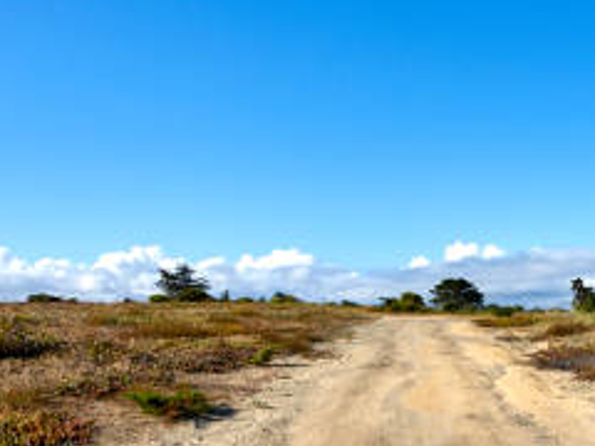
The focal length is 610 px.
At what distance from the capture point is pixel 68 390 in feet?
40.3

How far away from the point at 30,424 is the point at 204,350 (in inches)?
317

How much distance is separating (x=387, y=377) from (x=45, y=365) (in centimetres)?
783

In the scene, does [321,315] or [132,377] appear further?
[321,315]

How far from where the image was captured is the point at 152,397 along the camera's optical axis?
35.3 ft

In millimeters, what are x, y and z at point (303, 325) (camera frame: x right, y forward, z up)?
(515, 28362, -4953)

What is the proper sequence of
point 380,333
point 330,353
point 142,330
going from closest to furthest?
point 330,353, point 142,330, point 380,333

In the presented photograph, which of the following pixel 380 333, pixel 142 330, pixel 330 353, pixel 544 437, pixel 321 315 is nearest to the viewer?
pixel 544 437

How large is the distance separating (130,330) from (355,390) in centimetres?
1253

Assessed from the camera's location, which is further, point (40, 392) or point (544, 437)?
point (40, 392)

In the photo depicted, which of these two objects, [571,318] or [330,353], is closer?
[330,353]

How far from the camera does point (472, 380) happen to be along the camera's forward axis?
12.5 metres

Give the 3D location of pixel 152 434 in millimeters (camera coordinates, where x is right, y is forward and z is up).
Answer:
(-2075, 9461, -3253)

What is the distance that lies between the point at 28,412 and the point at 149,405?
5.75 feet

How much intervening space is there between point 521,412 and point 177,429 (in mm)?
5554

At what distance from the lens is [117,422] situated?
1022cm

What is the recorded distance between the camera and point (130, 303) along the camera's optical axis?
41620 millimetres

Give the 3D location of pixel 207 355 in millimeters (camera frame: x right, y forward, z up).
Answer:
(-2217, 16555, -3622)

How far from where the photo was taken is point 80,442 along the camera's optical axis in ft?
29.8

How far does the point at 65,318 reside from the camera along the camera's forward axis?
2797cm

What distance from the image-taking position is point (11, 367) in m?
14.9

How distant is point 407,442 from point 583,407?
12.4 ft

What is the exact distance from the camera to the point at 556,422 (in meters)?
8.72
